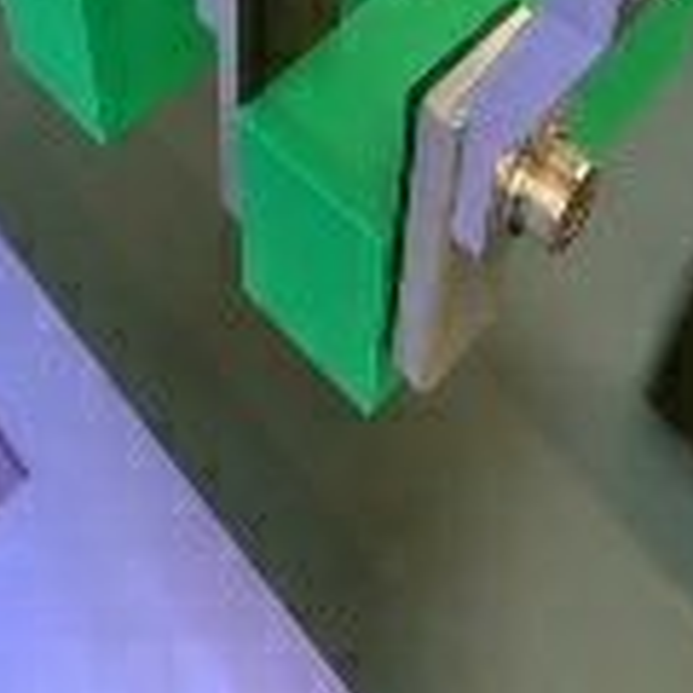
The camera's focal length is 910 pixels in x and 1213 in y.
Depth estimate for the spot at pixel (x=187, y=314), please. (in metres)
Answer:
0.268 m or so.
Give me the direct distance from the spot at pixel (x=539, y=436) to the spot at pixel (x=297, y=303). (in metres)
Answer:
That's roughly 0.121 m.
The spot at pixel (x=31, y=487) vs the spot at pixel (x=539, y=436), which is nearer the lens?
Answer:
Should be the spot at pixel (x=31, y=487).
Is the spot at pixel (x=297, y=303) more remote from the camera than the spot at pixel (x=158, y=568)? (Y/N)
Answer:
N
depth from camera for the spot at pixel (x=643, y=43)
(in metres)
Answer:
It's about 0.179 m away.
